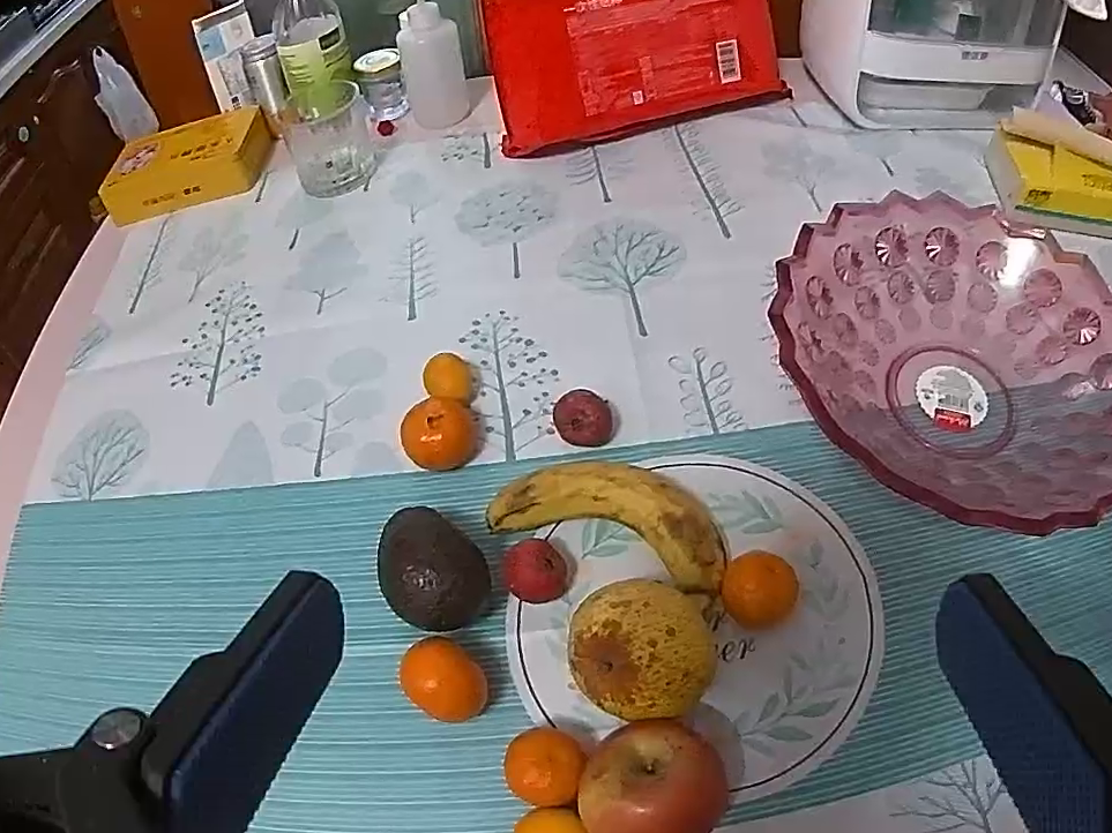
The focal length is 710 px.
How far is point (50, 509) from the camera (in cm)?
39.6
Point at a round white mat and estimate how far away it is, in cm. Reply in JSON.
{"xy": [819, 635], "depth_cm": 35.7}
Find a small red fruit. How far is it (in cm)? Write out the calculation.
Location: (535, 569)
Edges: (511, 545), (562, 597)
Size in pixels = √((562 − 511)² + (597 − 545)²) = 73 px
Physical size ≈ 3.8 cm
Distance from the camera = focal length × physical size / size in pixels = 710 × 3.8 / 73 = 37.0 cm
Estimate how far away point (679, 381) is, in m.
0.468
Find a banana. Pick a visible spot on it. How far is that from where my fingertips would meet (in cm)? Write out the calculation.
Where the fingertips would meet: at (629, 563), depth ≈ 13.1 cm
Banana: at (635, 507), depth ≈ 37.8 cm
Forward = object depth − fingertip depth = 37.8 − 13.1 = 24.7 cm
Right of the fingertips ≈ 0.3 cm
Down from the fingertips ≈ 3.4 cm
Straight-line distance = √(forward² + right² + down²) = √(24.7² + 0.3² + 3.4²) = 24.9 cm
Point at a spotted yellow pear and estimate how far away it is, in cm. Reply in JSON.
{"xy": [641, 647], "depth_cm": 29.8}
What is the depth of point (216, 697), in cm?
7.4
